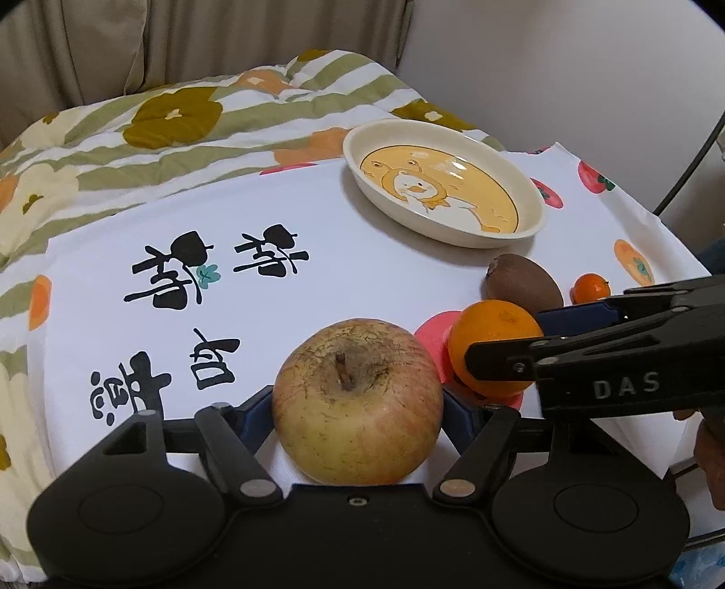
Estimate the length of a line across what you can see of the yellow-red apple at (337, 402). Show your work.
Physical size ≈ 6.3 cm
Endpoints: (272, 402), (442, 402)
Apparent size = 442 − 272 = 170 px
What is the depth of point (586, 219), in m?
0.361
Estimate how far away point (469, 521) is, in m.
0.051
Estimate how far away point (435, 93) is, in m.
1.107
